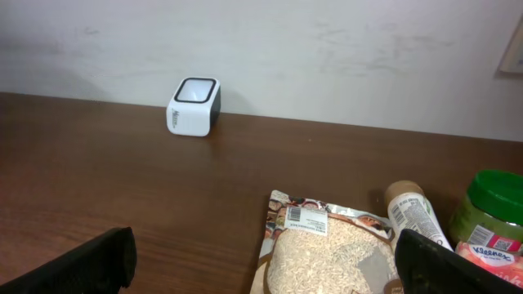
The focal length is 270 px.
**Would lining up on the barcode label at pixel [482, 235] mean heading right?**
yes

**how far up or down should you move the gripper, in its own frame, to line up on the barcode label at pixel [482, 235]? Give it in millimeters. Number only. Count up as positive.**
-127

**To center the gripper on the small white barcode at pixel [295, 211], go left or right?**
right

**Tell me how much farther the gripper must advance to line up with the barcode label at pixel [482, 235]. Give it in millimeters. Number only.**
141

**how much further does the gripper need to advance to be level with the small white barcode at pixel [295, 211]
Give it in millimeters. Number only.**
184

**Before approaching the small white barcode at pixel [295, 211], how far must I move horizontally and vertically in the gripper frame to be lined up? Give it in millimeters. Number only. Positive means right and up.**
42, -131

